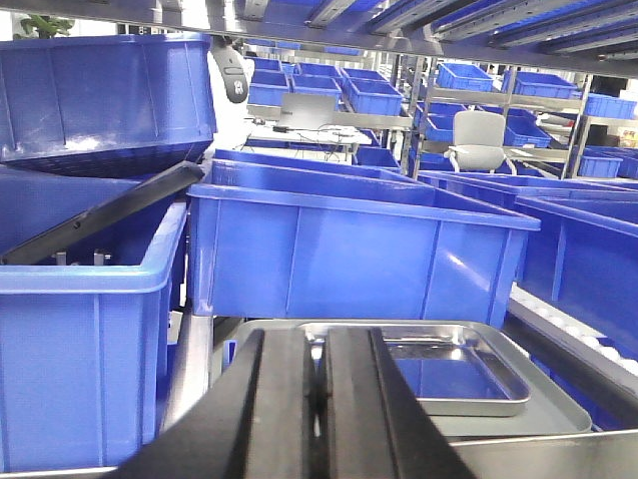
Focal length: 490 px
What is the distance between the camera and pixel [313, 19]? Tell me briefly. Answer: Depth: 42.1in.
From where the camera is, is pixel [139, 103] the more distant one compared to pixel [239, 200]? Answer: Yes
Under 40in from the camera, pixel [150, 122]? Answer: Yes
